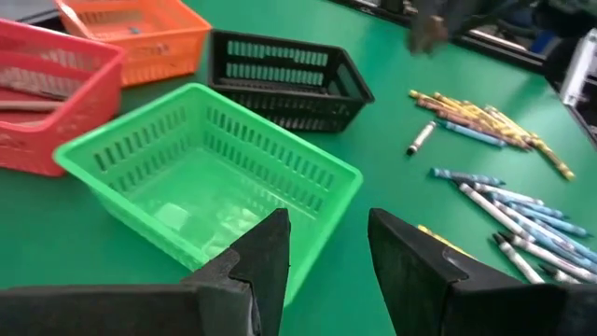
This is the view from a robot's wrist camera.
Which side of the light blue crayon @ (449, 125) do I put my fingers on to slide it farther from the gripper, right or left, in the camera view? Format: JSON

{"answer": "left"}

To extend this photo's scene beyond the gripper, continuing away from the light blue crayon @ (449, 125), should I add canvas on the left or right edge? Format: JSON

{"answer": "left"}

